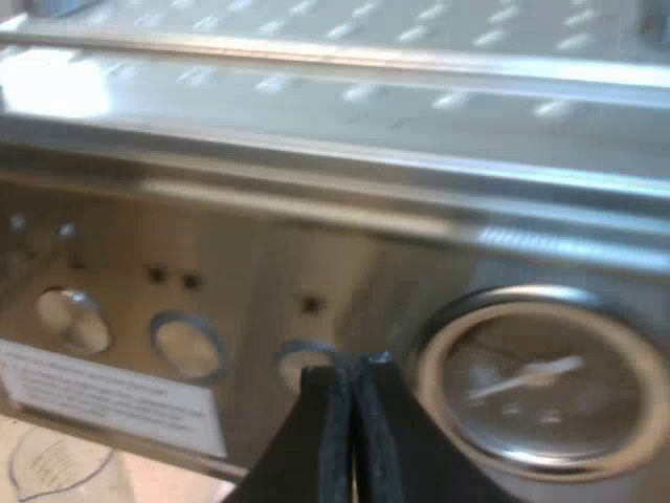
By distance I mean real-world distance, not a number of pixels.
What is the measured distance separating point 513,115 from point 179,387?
0.098m

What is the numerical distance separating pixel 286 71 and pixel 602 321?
0.079m

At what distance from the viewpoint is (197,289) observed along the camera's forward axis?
132 mm

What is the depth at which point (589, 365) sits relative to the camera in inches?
4.44

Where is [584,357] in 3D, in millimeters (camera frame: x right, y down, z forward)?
(42, 16, 112)

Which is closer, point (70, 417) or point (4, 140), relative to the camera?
point (4, 140)

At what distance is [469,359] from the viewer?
0.397 ft

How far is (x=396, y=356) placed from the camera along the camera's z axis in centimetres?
12.5

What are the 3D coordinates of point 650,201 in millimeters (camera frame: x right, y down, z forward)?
(45, -9, 95)

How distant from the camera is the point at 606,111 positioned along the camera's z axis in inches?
4.46

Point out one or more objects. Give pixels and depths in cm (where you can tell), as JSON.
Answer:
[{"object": "round button", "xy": [298, 356], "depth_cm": 13.4}, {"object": "pressure gauge", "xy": [544, 377], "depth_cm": 11.8}, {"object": "measuring glass", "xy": [47, 465]}]

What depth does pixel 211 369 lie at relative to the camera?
0.479ft

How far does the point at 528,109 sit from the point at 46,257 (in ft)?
0.346

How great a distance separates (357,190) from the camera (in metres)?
0.107

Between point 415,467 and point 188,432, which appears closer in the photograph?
point 415,467

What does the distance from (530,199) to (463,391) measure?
0.044 metres

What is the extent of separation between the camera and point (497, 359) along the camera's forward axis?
4.69 inches
